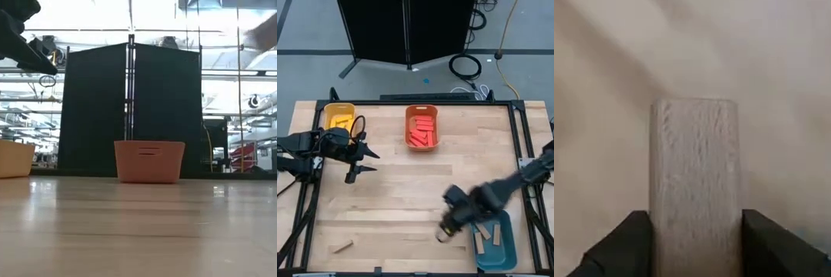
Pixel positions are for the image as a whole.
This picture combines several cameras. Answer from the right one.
The real-world distance between the point at (x=592, y=264) and the tan wood block seen at (x=693, y=199) is approximately 33 millimetres.
Between the point at (x=724, y=207) and the point at (x=581, y=63), the one that lies farther from the camera is the point at (x=581, y=63).
The depth of the tan wood block seen at (x=693, y=199) is 94 millimetres.
In the depth comparison of the point at (x=564, y=23) and the point at (x=592, y=264), the closer one is the point at (x=592, y=264).
From the lens, the point at (x=621, y=184) is about 262 millimetres away.
The real-world distance between the point at (x=724, y=207) and the point at (x=564, y=23) is approximately 208 millimetres.
